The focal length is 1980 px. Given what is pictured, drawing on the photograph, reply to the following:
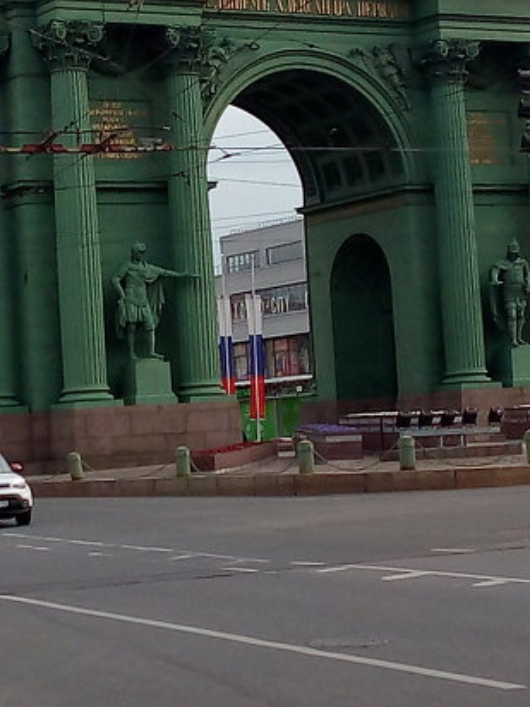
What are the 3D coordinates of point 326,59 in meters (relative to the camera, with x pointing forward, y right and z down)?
(54.80, 1.72, -8.17)

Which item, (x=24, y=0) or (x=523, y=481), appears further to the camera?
(x=24, y=0)

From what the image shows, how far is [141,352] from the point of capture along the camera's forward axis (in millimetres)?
51827

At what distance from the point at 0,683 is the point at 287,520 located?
59.9 ft

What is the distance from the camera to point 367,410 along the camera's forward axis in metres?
59.5

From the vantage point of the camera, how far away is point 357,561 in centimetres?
2234

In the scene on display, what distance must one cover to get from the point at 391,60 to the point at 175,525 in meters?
26.6

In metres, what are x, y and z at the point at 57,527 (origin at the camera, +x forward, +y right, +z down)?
(34.43, -3.61, 3.03)

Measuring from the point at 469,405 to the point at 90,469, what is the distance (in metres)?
11.3

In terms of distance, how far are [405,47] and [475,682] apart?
45608mm

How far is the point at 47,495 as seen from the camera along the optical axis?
156 feet

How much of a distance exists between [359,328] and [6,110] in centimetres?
1386

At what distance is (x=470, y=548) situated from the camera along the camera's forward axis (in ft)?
76.6

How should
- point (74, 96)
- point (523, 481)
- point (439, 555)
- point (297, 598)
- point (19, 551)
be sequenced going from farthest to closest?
point (74, 96) → point (523, 481) → point (19, 551) → point (439, 555) → point (297, 598)

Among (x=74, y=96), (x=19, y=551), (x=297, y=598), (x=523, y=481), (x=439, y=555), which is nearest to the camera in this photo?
(x=297, y=598)

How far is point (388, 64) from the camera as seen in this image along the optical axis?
183ft

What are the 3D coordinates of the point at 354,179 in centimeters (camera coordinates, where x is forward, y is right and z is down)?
(5851, 264, -515)

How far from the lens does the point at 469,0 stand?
5613 centimetres

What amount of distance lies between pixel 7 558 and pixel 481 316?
30.9 metres

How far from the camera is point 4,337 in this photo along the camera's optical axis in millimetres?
51997

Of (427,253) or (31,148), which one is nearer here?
(31,148)

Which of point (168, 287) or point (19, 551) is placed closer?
point (19, 551)

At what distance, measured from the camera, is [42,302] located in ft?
170
